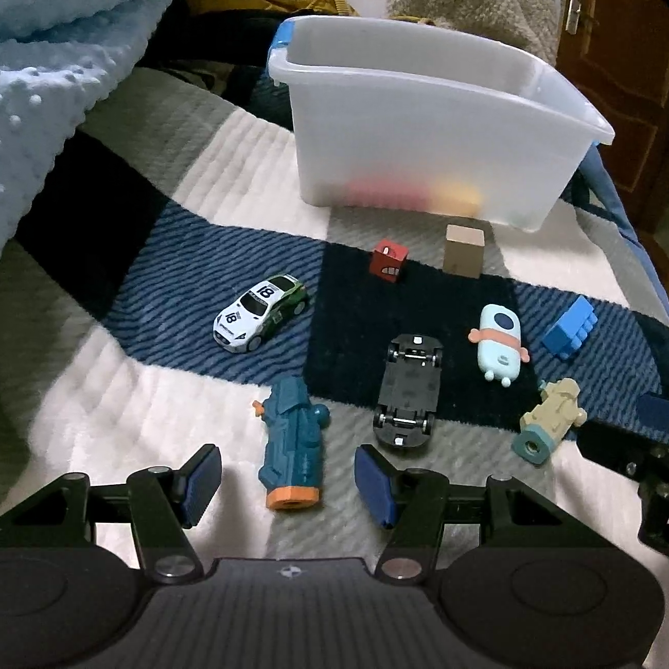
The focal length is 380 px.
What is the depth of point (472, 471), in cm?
17.2
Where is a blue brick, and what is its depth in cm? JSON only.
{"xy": [568, 333], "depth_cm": 19.5}
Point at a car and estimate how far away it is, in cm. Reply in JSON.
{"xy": [277, 298], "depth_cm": 21.8}
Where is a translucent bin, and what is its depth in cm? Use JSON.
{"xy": [417, 117], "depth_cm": 21.1}
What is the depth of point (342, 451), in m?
0.182
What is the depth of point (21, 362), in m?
0.163
